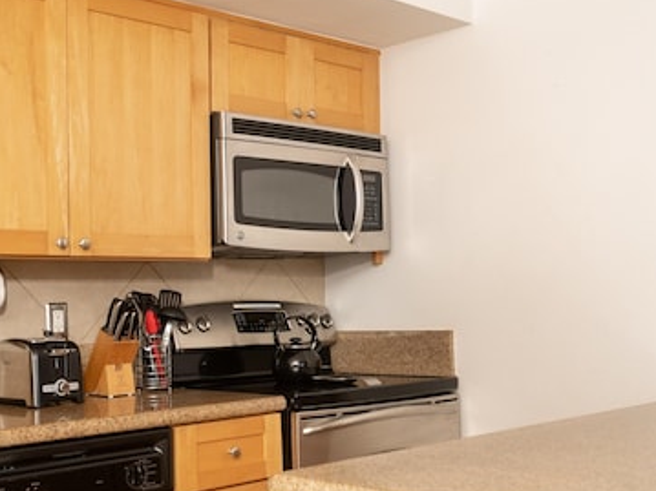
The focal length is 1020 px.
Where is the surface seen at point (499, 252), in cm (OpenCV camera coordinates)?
(55, 2, 332)

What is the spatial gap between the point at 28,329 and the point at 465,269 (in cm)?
142

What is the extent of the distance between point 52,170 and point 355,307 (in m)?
1.42

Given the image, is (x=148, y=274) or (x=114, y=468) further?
(x=148, y=274)

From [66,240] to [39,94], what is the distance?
398mm

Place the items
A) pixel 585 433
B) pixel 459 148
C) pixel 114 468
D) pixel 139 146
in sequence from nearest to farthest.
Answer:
pixel 585 433 → pixel 114 468 → pixel 139 146 → pixel 459 148

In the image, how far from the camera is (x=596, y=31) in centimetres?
309

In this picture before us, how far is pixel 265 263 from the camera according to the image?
12.2 feet

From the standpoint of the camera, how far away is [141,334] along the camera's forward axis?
3120mm

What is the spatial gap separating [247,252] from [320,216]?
28 cm

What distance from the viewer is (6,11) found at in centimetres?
265

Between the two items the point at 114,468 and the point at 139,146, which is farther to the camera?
the point at 139,146

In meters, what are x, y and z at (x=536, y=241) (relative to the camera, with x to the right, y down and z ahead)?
(0.65, -0.01, 3.23)

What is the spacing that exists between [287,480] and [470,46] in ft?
7.28

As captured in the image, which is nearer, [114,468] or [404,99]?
[114,468]

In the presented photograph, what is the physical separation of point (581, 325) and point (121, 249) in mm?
1391

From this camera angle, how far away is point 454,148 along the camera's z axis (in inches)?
137

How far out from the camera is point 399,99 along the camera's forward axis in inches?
144

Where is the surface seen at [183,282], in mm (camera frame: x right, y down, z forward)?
(-491, 124, 3446)

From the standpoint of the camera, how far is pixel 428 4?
10.7 feet

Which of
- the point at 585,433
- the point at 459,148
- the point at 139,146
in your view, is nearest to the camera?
the point at 585,433

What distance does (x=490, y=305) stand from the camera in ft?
11.0

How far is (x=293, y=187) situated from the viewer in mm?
3323
